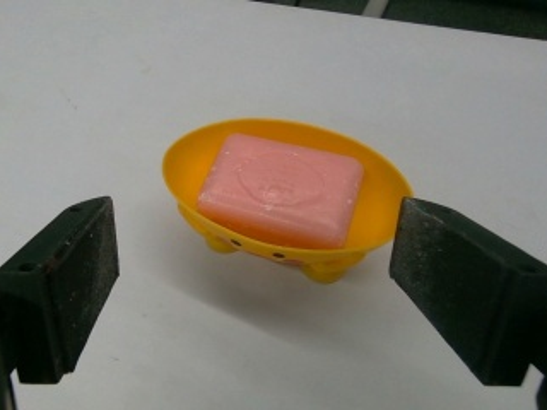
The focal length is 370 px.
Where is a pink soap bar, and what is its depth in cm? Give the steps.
Location: (281, 188)
Opposite edges: (207, 177), (352, 209)
Span in the image = sqrt((352 - 207)**2 + (209 - 177)**2) = 148 px
Physical span ~ 7.3 cm
Distance = focal length * physical span / span in the image = 370 * 7.3 / 148 = 18.2 cm
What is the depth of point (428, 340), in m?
0.191
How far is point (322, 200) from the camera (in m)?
0.178
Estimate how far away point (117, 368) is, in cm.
20.2
